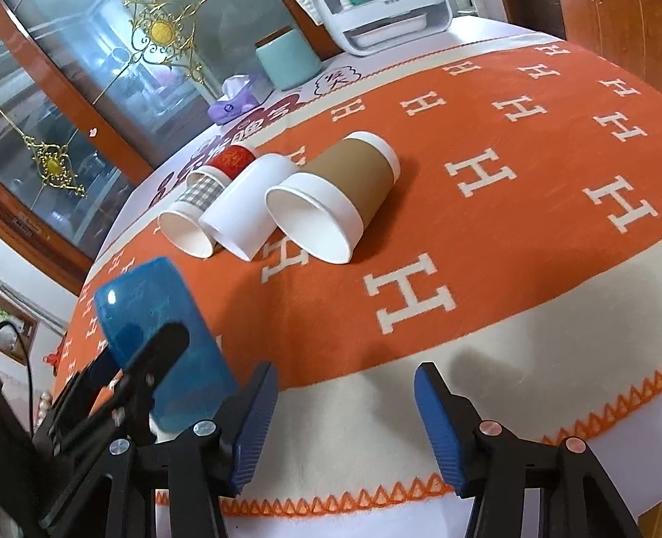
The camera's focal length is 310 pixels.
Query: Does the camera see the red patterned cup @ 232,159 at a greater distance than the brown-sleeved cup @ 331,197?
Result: yes
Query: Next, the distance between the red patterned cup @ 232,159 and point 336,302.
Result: 22.0 cm
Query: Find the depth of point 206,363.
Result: 16.2 cm
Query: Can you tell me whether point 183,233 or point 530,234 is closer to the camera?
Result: point 530,234
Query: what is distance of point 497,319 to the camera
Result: 14.4 cm
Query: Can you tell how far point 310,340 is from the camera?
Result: 19.2 cm
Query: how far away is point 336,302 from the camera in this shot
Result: 19.9 cm
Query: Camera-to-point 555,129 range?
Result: 19.5 cm
